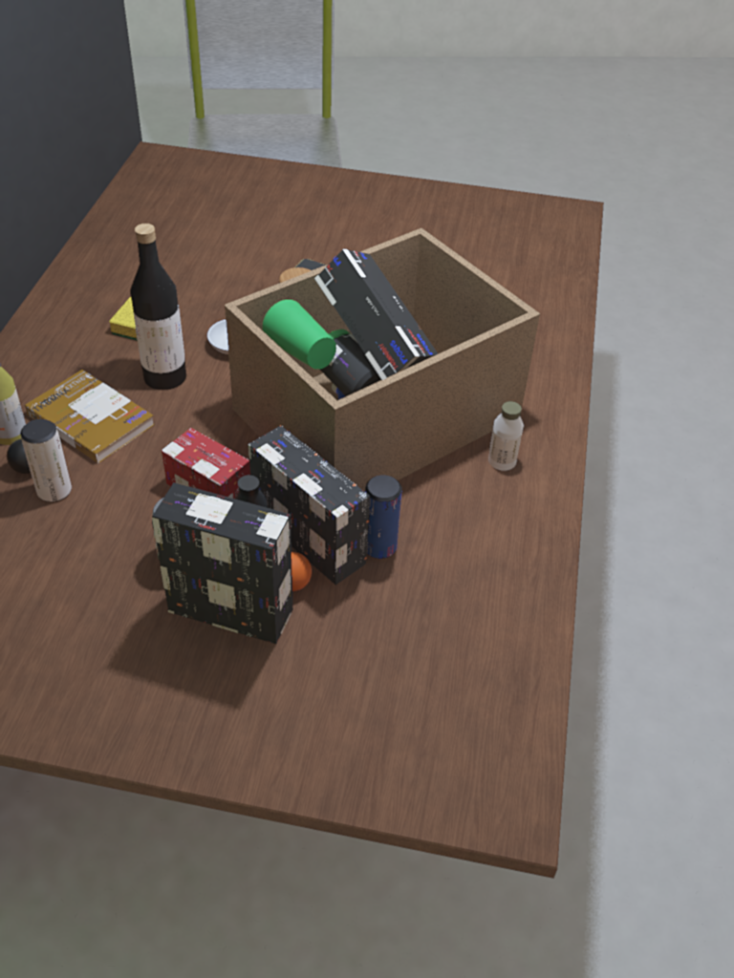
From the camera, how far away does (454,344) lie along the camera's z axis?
1840 mm

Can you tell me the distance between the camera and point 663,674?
2.31 m

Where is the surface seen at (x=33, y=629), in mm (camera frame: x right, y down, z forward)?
(-468, 198, 1445)

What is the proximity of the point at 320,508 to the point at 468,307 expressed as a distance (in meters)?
0.53

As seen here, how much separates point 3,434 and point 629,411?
1.83 meters

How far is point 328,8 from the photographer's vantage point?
9.428 feet

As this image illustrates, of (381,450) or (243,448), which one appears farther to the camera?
(243,448)

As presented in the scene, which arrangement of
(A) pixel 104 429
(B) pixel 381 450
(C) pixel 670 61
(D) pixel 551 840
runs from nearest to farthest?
(D) pixel 551 840 < (B) pixel 381 450 < (A) pixel 104 429 < (C) pixel 670 61

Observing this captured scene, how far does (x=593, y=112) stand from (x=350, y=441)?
10.471 feet

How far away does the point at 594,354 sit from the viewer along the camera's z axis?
3.10m

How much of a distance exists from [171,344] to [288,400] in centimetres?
29.1

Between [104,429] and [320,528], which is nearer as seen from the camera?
[320,528]

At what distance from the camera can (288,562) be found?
1.39 meters

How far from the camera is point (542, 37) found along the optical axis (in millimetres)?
4488

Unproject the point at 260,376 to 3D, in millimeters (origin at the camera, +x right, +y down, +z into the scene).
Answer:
(-168, -178, 1625)

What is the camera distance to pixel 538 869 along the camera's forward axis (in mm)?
1242

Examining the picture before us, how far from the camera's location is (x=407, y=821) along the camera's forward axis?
126.6cm
